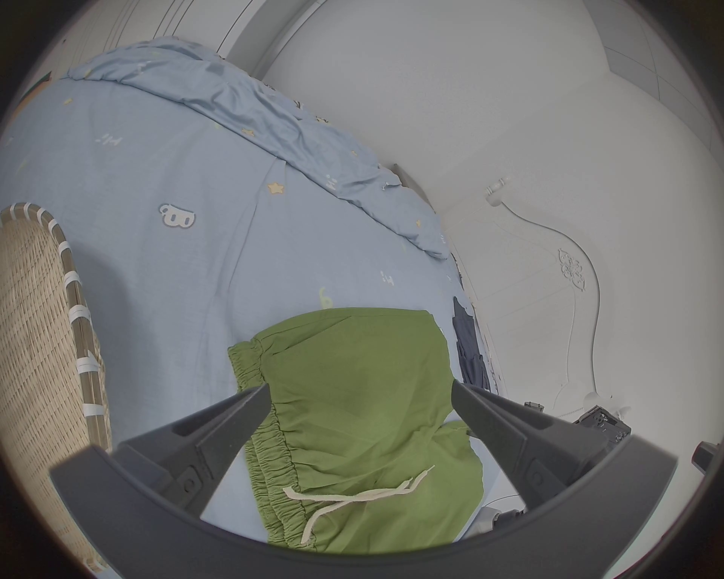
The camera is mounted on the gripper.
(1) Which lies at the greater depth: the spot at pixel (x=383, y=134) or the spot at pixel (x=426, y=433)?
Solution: spot at pixel (x=383, y=134)
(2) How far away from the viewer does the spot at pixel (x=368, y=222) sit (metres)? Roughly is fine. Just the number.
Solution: 0.53
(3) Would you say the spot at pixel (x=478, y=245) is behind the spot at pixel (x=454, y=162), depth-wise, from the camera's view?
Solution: No.
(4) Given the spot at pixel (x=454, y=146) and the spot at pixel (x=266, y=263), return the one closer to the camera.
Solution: spot at pixel (x=266, y=263)
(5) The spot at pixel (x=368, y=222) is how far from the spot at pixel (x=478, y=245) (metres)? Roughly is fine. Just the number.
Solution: 0.86
